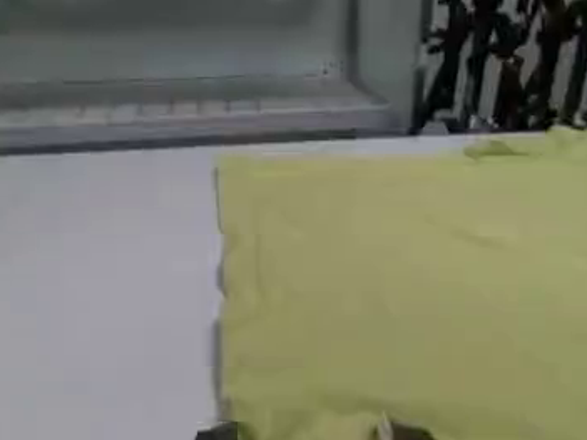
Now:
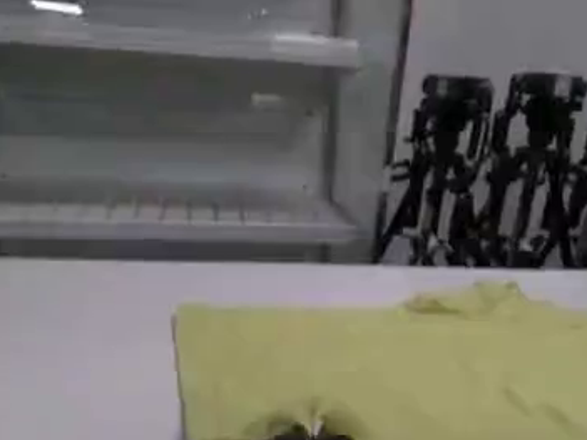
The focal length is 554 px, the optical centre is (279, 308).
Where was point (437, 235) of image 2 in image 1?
[478, 113]
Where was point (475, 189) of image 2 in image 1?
[524, 54]
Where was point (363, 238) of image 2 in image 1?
[396, 122]
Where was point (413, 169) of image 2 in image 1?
[448, 39]
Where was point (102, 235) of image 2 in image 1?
[104, 138]
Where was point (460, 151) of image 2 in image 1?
[505, 9]
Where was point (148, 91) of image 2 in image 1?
out of view
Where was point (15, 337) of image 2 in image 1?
[0, 241]
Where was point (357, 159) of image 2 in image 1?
[385, 27]
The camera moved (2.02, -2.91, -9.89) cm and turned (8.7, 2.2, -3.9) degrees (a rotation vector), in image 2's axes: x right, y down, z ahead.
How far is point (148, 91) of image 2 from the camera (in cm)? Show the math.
In image 1: out of view, so can't triangulate
Depth by eye ≈ 139.5 cm
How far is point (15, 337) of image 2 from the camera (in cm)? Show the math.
In image 1: (0, 241)
Lens distortion: small
With the camera's turn undone = (0, 241) rotated by (-8.7, -2.2, 3.9) degrees = (-22, 305)
Disparity in x = -22 − 15 = -37 px
Pixels from centre = -22 − 279 = -301 px
Depth = (focal length × move right − pixels from centre × move ahead) ÷ disparity = (554 × 2.02 − (-301) × (-9.89)) ÷ (-37) = (1119.08 − 2976.89) ÷ (-37) = -1857.81 ÷ (-37) = 50.2 cm
